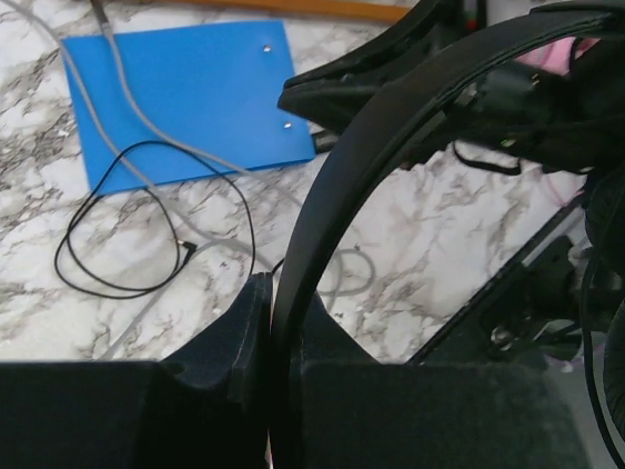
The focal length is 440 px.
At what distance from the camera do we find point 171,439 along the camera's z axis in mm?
41

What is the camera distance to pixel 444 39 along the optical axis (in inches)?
8.72

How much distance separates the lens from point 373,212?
0.514m

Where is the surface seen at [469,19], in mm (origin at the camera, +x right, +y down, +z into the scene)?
(83, -113, 228)

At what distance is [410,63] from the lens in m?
0.240

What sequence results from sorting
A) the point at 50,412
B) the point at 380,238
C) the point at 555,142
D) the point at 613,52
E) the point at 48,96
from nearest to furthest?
the point at 50,412 < the point at 613,52 < the point at 555,142 < the point at 48,96 < the point at 380,238

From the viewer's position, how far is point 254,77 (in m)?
0.462

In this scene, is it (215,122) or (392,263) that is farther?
(392,263)

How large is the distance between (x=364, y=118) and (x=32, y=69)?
434 mm

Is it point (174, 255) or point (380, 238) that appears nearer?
point (174, 255)

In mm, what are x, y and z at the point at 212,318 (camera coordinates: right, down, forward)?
(-98, 82, 428)

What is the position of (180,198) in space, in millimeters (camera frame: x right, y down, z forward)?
(-133, -36, 433)

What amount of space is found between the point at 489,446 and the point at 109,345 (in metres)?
0.420

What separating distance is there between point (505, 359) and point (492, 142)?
37.3cm

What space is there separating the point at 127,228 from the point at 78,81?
145 millimetres

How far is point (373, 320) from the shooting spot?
0.493m

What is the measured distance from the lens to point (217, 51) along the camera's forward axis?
1.485ft

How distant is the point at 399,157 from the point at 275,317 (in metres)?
0.044

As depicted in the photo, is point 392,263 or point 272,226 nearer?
point 272,226

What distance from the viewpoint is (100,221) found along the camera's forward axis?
40.2cm

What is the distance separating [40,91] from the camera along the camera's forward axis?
399 millimetres

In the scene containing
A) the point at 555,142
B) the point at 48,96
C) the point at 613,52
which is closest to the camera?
the point at 613,52
